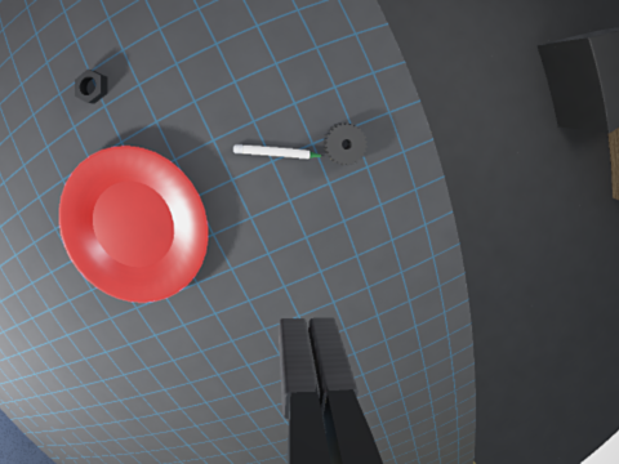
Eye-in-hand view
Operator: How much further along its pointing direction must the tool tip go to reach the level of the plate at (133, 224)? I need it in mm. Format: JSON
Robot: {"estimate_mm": 237}
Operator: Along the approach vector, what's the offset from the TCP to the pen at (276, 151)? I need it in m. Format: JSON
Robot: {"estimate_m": 0.235}
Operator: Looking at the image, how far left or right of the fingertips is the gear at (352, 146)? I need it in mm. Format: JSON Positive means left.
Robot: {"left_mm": -71}
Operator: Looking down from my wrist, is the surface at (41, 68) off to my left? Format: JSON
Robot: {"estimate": true}
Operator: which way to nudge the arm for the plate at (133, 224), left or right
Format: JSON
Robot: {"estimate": "left"}
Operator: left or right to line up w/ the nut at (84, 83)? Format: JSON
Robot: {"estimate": "left"}
